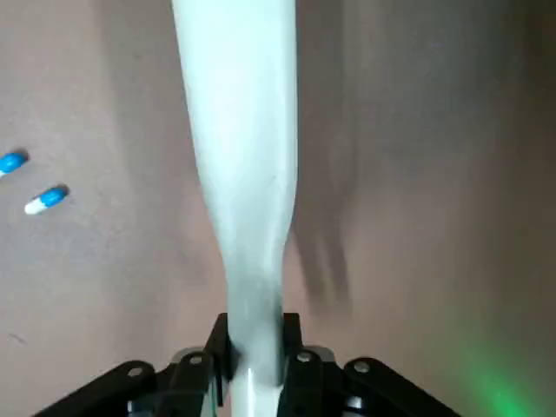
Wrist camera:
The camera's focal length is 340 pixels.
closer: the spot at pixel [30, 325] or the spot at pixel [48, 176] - The spot at pixel [48, 176].
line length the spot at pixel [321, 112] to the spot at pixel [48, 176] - 0.14 meters.
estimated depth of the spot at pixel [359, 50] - 0.16 meters.
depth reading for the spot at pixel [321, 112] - 0.17 meters.
